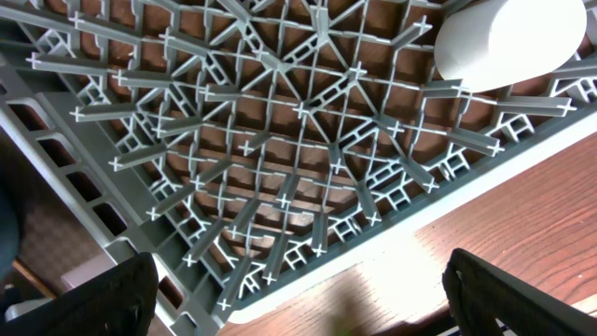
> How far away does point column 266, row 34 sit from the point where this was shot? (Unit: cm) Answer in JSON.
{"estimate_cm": 30.2}
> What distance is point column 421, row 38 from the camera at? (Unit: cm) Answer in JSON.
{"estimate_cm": 28.6}
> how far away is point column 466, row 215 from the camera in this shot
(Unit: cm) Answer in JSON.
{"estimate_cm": 33.4}
